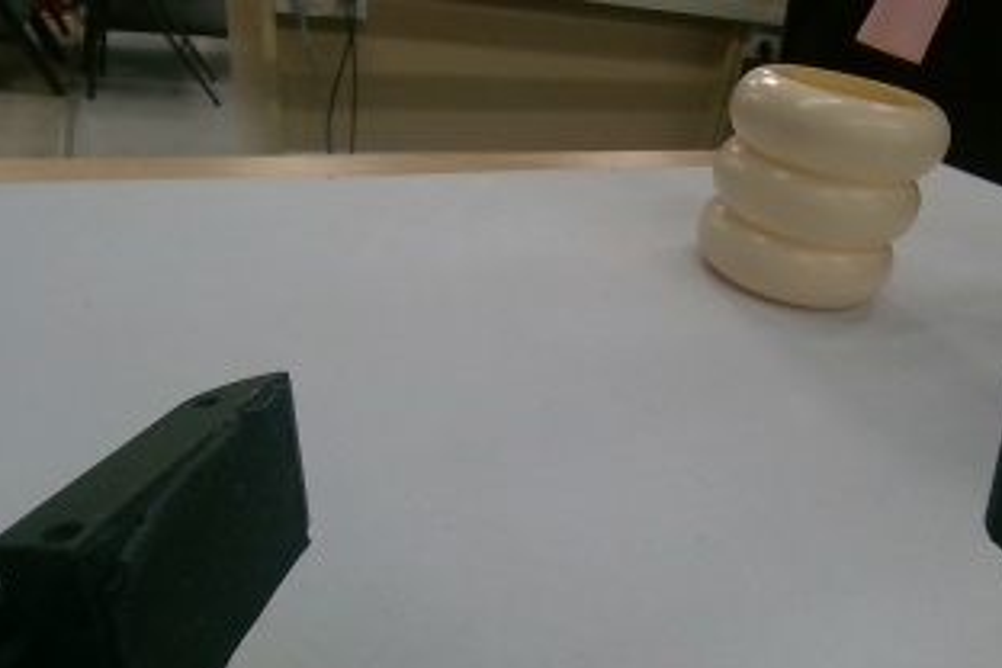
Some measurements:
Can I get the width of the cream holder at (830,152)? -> 9.5 centimeters
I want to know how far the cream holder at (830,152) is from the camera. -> 30.6 centimeters
